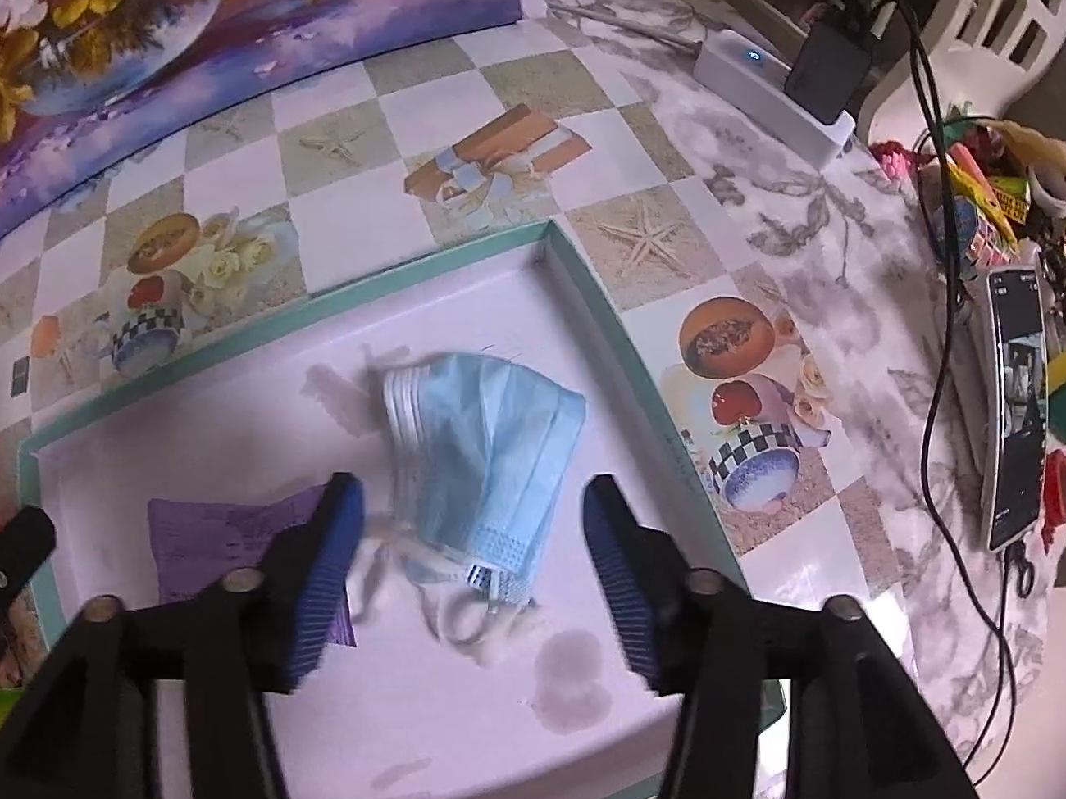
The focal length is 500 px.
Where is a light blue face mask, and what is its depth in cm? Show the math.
Location: (483, 430)
Edges: (437, 551), (495, 359)
Apparent size = sqrt((495 - 437)^2 + (551 - 359)^2) = 201 px
Actual size ≈ 7.6 cm
Depth = focal length * actual size / apparent size = 500 * 7.6 / 201 = 18.9 cm
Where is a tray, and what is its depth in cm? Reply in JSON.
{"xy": [401, 737], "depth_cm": 15.8}
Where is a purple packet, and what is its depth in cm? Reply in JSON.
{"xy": [201, 541], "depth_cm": 17.7}
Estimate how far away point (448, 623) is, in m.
0.176
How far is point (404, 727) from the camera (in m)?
0.160
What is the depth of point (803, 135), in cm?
25.0
